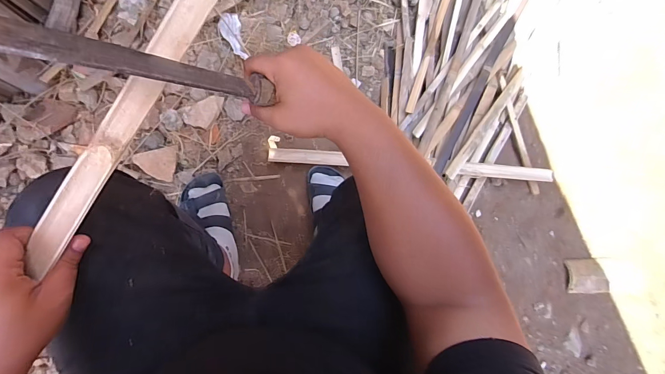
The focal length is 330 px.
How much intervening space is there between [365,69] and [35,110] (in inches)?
30.94

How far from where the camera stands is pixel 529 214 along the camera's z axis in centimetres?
89.4

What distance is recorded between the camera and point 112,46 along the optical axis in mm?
265

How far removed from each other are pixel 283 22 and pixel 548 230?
905 mm

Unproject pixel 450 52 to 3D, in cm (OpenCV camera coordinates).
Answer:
(31.4, -35.8, 88.8)

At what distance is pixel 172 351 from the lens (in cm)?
36.6

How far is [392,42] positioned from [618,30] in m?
0.836

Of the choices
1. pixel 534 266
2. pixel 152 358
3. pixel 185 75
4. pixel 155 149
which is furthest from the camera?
pixel 534 266

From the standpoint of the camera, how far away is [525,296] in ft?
2.809

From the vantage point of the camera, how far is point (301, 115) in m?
0.329

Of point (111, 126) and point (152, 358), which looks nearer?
point (111, 126)

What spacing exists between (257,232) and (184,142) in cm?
28.0

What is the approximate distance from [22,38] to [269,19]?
754 millimetres

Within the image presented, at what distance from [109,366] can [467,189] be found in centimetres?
81.5

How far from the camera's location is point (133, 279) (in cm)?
39.3

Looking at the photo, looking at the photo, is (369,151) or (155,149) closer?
(369,151)

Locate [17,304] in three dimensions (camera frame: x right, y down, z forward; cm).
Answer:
(-27.0, 10.1, 28.6)

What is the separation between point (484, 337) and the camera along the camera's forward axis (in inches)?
11.51

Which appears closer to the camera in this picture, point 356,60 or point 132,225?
point 132,225

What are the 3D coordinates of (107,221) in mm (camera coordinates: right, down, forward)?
(-262, 39, 388)

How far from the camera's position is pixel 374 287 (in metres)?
0.394

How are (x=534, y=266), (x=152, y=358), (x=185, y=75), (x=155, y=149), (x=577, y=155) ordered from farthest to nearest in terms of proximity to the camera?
(x=577, y=155)
(x=534, y=266)
(x=155, y=149)
(x=152, y=358)
(x=185, y=75)

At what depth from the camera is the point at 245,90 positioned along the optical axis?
321 millimetres
